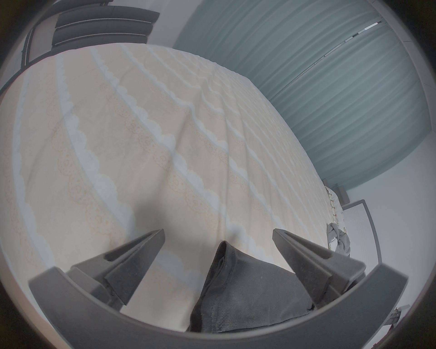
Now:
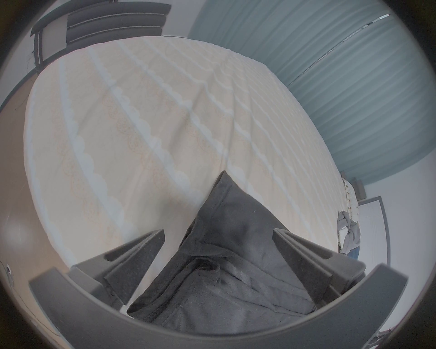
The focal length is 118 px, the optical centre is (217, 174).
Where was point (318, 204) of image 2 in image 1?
[310, 227]
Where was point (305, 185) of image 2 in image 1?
[299, 212]
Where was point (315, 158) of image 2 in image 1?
[303, 176]
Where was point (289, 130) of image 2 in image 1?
[280, 153]
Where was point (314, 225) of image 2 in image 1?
hidden
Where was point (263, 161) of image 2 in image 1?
[262, 203]
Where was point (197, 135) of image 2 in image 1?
[185, 190]
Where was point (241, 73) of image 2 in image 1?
[229, 90]
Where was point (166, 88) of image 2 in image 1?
[139, 114]
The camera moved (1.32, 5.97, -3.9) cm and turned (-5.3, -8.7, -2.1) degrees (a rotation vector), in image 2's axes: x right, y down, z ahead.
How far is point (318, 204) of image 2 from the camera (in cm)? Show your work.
Same point in image 1: (310, 227)
Lens distortion: too large to triangulate
Depth ≈ 31.1 cm
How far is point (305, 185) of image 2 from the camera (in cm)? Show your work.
Same point in image 1: (299, 212)
Lens distortion: too large to triangulate
Depth ≈ 29.1 cm
